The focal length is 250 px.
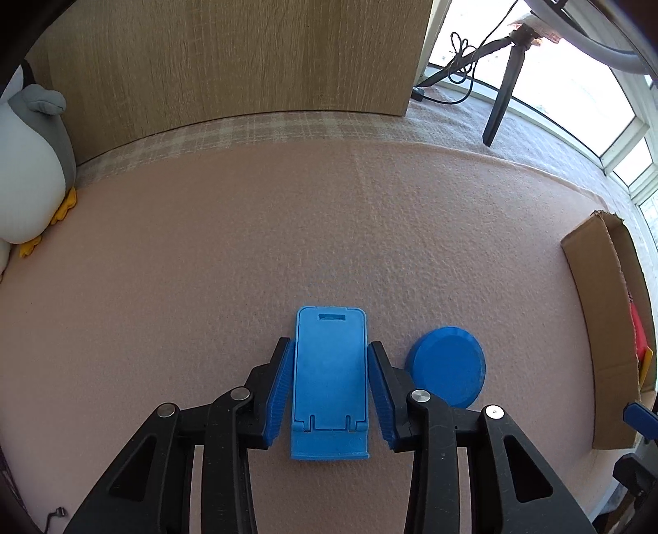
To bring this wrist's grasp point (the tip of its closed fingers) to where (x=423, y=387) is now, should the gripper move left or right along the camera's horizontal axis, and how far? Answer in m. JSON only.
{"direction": "right", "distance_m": 0.047}

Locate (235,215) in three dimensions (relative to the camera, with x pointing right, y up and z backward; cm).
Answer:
(-6.1, 4.2, -15.2)

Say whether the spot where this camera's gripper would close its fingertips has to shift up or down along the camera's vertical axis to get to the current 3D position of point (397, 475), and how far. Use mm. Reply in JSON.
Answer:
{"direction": "down", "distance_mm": 73}

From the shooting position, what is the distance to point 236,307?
131 mm

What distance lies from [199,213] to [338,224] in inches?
3.70

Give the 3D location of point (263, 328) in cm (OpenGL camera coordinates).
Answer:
(-3.5, -2.6, -12.9)

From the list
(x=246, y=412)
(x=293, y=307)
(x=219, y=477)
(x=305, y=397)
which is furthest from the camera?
(x=293, y=307)

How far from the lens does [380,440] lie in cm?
11.3

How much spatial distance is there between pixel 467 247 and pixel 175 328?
0.199 metres

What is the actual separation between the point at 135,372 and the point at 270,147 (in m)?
0.188

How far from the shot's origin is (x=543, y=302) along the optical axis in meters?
0.158

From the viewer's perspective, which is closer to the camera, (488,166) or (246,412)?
(246,412)

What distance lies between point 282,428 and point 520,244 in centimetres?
22.9

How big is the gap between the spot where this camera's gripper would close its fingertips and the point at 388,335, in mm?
33

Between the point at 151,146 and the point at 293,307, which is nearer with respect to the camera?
the point at 293,307

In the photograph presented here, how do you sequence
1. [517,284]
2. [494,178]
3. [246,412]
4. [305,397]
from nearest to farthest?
[246,412]
[305,397]
[517,284]
[494,178]

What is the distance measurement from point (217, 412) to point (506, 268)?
0.205 meters

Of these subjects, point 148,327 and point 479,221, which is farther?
point 479,221

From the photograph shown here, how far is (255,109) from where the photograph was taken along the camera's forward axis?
194mm

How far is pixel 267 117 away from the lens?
198 millimetres

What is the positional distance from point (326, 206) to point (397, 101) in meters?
0.160

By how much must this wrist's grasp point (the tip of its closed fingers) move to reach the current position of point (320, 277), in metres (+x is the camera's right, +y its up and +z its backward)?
(-0.005, 0.036, -0.013)

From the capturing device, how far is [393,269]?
15.1 centimetres

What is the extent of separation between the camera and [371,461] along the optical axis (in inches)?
4.26

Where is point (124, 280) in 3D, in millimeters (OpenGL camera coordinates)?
(-135, 0, -126)

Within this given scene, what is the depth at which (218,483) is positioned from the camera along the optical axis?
39 mm

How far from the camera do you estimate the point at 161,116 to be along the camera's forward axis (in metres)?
0.166
